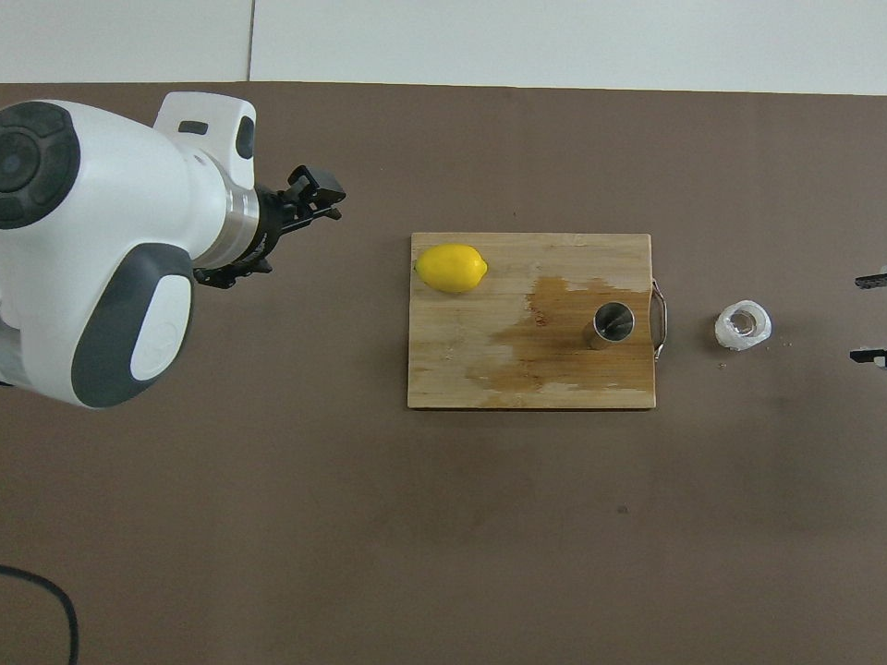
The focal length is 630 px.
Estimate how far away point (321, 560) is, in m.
0.83
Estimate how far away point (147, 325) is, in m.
0.39
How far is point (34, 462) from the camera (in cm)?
84.7
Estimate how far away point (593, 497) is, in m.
0.85
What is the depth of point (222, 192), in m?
0.45
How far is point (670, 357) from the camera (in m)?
0.88
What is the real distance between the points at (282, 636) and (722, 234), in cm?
80.4
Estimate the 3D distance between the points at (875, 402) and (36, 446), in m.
1.15
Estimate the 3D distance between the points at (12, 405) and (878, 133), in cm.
127.5
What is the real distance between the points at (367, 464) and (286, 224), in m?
0.38
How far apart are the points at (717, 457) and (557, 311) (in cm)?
29.4
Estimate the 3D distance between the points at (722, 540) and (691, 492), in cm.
7.5
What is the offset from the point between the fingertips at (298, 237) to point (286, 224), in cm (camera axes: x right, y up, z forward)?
1.8, -0.1, -8.7
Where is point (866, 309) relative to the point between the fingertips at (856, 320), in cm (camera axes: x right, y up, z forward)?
9.2, 1.7, 14.5
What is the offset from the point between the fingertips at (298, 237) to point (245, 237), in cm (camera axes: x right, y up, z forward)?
1.9, -2.7, -18.1
